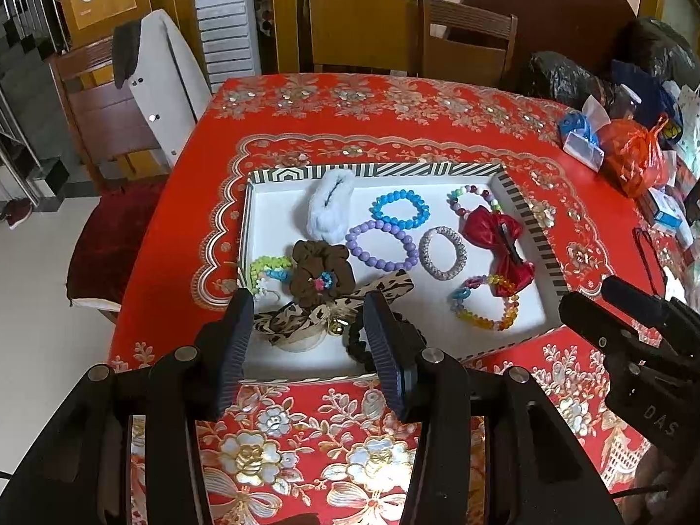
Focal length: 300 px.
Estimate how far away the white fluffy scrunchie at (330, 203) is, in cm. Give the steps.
True span ≈ 4.4 cm
Edges: (307, 203), (350, 207)
Span in the image = √((350 − 307)² + (207 − 203)²) = 43 px
Depth = focal length × true span ÷ span in the image = 300 × 4.4 ÷ 43 = 30.7 cm
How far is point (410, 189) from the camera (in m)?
0.345
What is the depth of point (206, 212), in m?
0.347
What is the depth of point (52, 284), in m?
1.108
